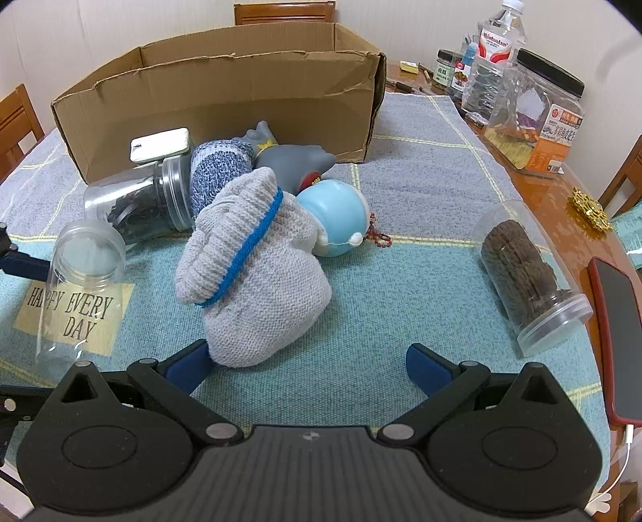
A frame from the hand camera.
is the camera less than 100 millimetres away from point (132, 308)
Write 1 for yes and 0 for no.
0

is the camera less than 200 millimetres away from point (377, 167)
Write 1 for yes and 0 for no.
0

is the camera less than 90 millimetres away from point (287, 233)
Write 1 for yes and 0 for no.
0

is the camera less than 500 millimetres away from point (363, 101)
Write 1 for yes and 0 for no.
1

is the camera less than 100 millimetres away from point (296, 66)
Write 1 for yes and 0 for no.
0

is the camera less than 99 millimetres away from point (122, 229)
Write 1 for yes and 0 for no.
0

